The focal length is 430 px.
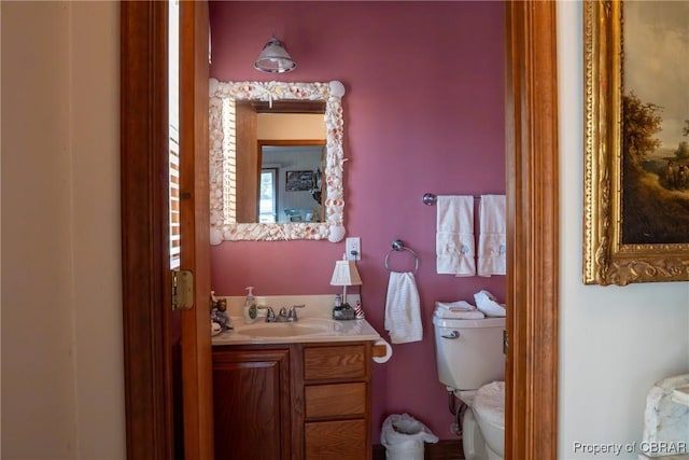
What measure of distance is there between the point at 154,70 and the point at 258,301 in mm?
1593

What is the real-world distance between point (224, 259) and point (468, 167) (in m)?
1.45

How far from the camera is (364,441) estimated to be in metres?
1.88

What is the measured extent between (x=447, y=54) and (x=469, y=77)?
179 millimetres

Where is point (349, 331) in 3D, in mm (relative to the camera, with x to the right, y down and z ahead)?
(22, 464, 1968)

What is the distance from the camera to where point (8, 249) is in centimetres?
71

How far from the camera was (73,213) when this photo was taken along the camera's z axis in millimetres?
871

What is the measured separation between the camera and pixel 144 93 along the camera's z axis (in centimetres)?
87

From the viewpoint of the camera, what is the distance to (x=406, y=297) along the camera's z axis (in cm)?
231

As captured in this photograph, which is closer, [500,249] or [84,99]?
[84,99]

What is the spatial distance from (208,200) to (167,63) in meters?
0.38

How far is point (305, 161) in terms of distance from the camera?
7.73ft

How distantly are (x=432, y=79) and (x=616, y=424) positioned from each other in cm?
192

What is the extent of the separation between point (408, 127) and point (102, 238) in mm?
1829

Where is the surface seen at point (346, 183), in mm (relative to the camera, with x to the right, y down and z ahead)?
(9, -255, 2361)

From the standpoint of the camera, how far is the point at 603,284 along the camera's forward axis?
0.93m

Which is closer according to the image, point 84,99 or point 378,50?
point 84,99

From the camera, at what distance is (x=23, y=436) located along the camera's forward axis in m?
0.75

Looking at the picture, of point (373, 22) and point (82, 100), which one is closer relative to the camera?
point (82, 100)

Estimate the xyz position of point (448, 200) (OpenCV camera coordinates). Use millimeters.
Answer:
(575, -161, 2375)

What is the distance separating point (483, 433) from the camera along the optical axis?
194cm
